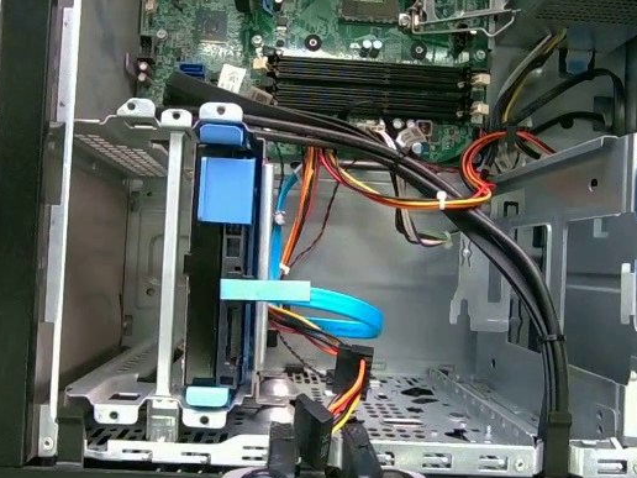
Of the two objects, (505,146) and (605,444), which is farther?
(505,146)

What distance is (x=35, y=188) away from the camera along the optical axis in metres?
0.172

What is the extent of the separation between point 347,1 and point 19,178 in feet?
0.851

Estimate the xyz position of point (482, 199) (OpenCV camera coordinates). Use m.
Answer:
(0.086, -0.021, 0.264)

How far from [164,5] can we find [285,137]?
153mm

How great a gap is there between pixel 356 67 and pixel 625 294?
0.725 feet

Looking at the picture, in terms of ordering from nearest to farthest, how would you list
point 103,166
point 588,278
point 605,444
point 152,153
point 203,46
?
1. point 605,444
2. point 588,278
3. point 152,153
4. point 103,166
5. point 203,46

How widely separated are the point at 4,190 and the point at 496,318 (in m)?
0.267

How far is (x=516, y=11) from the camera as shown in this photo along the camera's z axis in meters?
0.328

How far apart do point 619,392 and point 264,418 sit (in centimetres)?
14.8

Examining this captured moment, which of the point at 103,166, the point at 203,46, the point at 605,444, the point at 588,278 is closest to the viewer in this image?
the point at 605,444

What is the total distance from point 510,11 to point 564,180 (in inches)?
5.58

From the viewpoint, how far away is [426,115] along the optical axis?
341 millimetres

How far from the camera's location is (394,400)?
284mm

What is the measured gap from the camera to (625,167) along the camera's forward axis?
210 mm

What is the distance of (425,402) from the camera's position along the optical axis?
28.5cm

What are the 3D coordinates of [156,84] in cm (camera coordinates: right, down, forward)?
(-11.2, -10.6, 33.1)

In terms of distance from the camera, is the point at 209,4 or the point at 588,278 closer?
the point at 588,278

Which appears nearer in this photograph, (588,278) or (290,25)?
(588,278)

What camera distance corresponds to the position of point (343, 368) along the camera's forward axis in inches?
8.13

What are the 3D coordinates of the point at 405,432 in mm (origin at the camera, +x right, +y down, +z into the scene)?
(41, 91, 229)

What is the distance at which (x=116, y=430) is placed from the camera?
0.657 feet

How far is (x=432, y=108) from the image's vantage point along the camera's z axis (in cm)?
34.2
